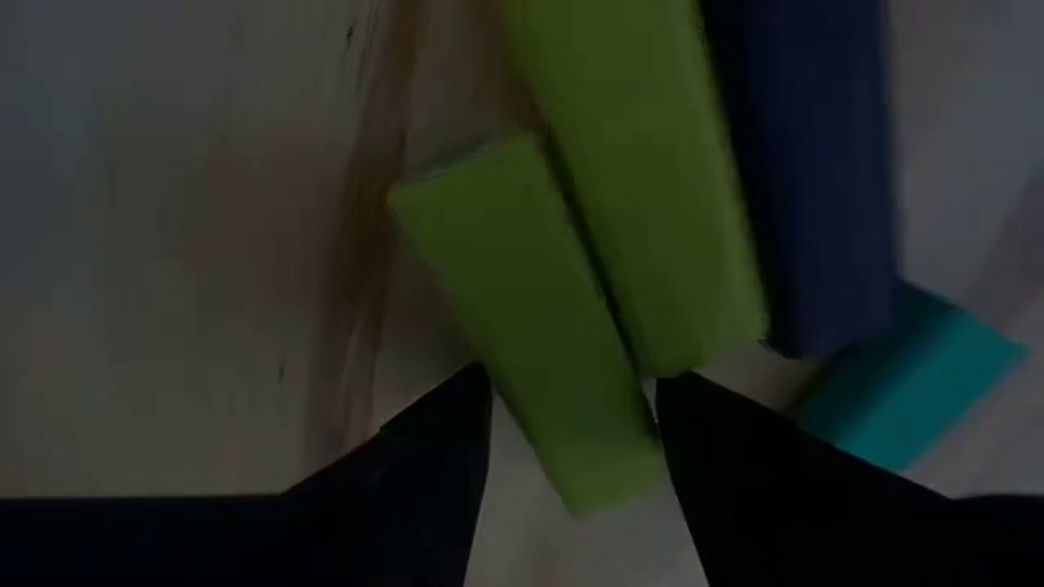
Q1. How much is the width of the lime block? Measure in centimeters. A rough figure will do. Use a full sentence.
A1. Edge to edge, the lime block spans 2cm.

